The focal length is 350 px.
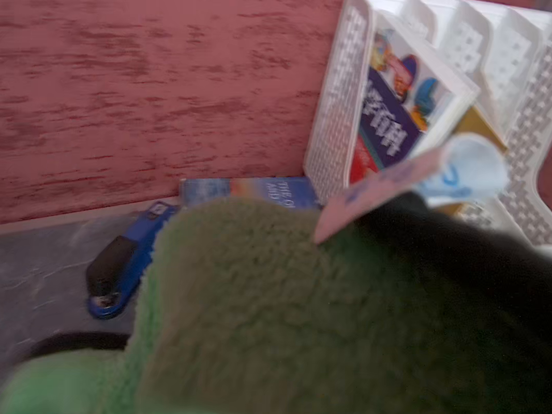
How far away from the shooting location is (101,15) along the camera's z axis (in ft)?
1.18

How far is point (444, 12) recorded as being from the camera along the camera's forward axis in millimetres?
467

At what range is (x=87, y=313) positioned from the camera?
1.300 feet

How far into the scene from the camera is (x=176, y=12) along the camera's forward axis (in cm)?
38.2

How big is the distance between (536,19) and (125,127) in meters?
0.58

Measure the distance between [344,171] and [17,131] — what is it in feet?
1.27

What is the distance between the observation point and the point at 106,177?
0.49m

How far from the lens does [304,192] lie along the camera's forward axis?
559mm

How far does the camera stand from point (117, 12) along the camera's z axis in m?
0.36

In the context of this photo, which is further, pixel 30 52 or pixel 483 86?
pixel 483 86

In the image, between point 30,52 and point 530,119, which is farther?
point 530,119

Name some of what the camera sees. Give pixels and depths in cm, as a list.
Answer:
- blue stapler (120,270): 38.5 cm

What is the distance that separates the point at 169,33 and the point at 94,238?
256 mm

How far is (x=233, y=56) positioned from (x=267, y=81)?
6.0 centimetres

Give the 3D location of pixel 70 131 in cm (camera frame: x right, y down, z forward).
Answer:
(-24.3, -8.3, 43.1)

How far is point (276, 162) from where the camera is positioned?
592 mm

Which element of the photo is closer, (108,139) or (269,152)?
(108,139)

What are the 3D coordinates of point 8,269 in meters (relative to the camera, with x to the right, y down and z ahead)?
(-0.310, 0.069, 0.418)
